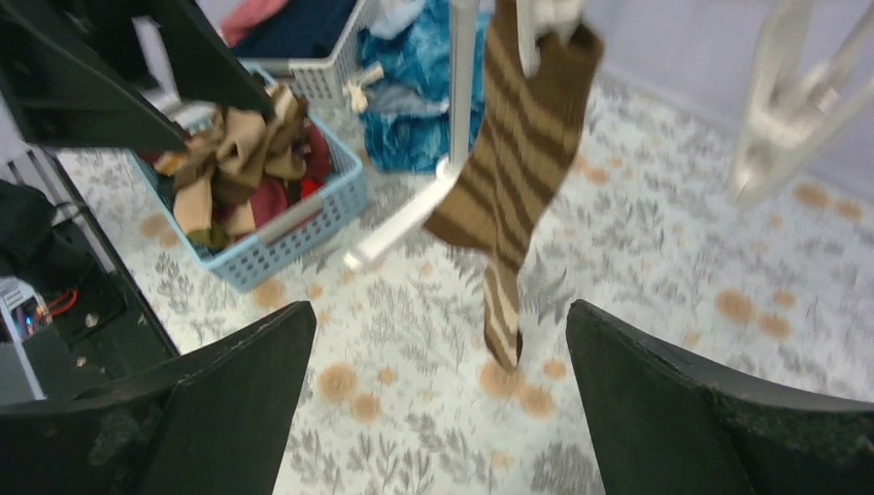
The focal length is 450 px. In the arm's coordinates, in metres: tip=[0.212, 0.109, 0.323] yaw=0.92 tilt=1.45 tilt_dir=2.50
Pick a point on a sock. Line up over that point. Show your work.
Sock: at (483, 219)
Spot straight below the gripper: (472, 457)
Gap right in the picture ≈ 0.019 m
Gap up in the picture ≈ 0.105 m
Picture right, in the arm's axes = (cos(yaw), sin(yaw)) = (cos(0.92), sin(0.92)) = (0.606, 0.796)
Picture up, in the arm's axes = (-sin(yaw), cos(yaw)) = (-0.796, 0.606)
Move = gap right * picture right + gap up * picture up = 0.019 * (0.606, 0.796) + 0.105 * (-0.796, 0.606) = (-0.072, 0.079) m
Goal = tip + move = (0.212, 0.109) + (-0.072, 0.079) = (0.140, 0.188) m
Length of the move = sqrt((-0.072)^2 + 0.079^2) = 0.107 m
Lined up already (within 0.02 m)? 0.107 >= 0.02, so no
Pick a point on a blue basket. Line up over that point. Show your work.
Blue basket: at (256, 258)
Spot straight below the gripper: (472, 457)
Gap right in the picture ≈ -0.233 m
Gap up in the picture ≈ 0.202 m
Picture right, in the arm's axes = (cos(yaw), sin(yaw)) = (cos(0.92), sin(0.92)) = (0.606, 0.796)
Picture up, in the arm's axes = (-sin(yaw), cos(yaw)) = (-0.796, 0.606)
Move = gap right * picture right + gap up * picture up = -0.233 * (0.606, 0.796) + 0.202 * (-0.796, 0.606) = (-0.302, -0.063) m
Goal = tip + move = (0.212, 0.109) + (-0.302, -0.063) = (-0.090, 0.046) m
Length of the move = sqrt((-0.302)^2 + (-0.063)^2) = 0.309 m
Lined up already (within 0.02 m)? 0.309 >= 0.02, so no
